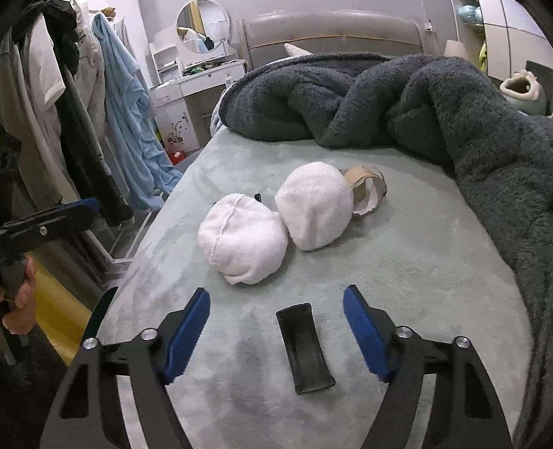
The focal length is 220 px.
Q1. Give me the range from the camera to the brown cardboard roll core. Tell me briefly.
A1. Roughly 225 millimetres from the viewpoint.

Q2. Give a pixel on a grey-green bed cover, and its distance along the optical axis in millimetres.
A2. (421, 274), 141 millimetres

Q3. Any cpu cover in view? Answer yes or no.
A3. no

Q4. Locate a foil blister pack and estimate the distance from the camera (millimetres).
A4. The camera can't see the foil blister pack from here.

